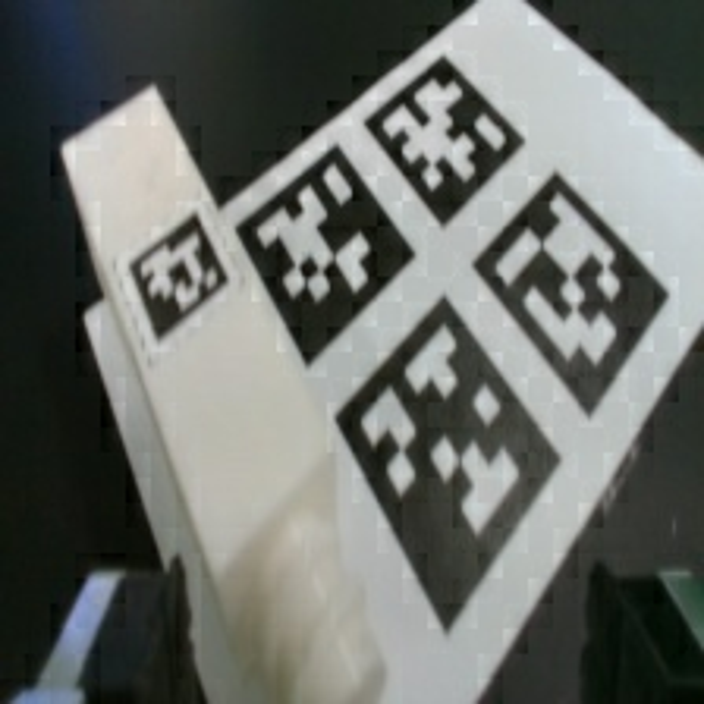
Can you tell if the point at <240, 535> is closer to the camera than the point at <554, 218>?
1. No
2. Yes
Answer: 2.
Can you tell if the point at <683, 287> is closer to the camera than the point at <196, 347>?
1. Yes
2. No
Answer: 2.
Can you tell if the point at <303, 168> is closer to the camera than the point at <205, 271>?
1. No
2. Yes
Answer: 1.
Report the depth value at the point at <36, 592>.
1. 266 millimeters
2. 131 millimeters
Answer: 2.
